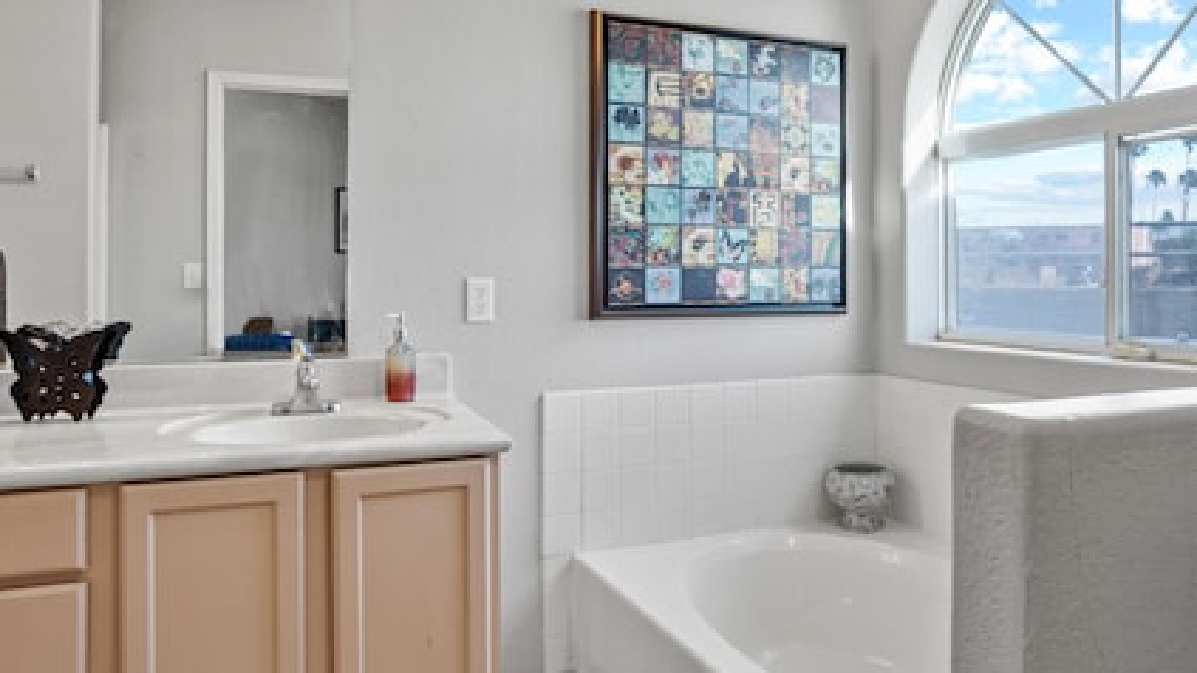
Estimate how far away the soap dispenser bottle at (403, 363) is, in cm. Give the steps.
Opposite edges: (401, 314), (401, 403)
Physical size ≈ 22.8 cm
Size in pixels = 403 - 314 = 89 px
Focal length ≈ 860 px
Distance from the camera = focal length × physical size / size in pixels = 860 × 22.8 / 89 = 220.3 cm
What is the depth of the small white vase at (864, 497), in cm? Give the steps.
Opposite edges: (822, 487), (896, 487)
Physical size ≈ 23.2 cm
Size in pixels = 896 - 822 = 74 px
Distance from the camera = focal length × physical size / size in pixels = 860 × 23.2 / 74 = 269.6 cm
